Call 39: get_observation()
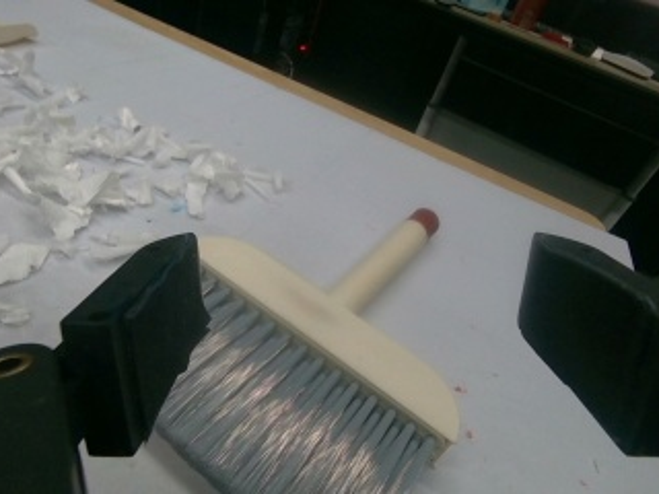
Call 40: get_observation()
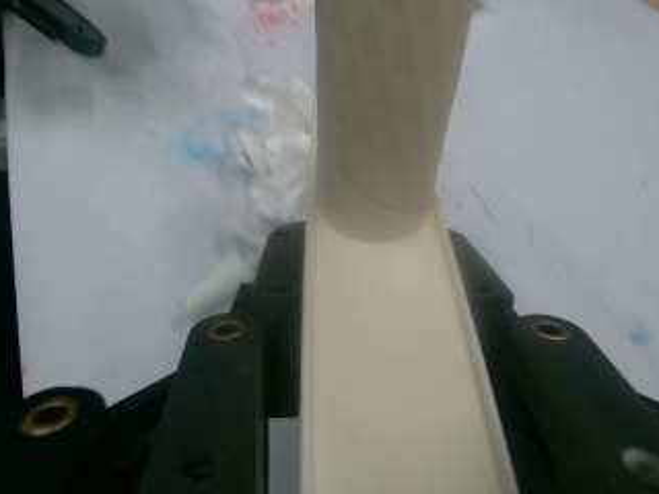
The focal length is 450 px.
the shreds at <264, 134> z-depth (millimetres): 239
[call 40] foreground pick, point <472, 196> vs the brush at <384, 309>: brush at <384, 309>
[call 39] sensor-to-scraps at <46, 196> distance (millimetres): 262
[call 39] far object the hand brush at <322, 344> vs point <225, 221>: point <225, 221>
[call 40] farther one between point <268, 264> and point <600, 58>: point <600, 58>
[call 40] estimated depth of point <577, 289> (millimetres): 197
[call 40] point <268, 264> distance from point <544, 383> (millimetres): 54
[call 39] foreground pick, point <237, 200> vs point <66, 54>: point <237, 200>
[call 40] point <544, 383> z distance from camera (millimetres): 61
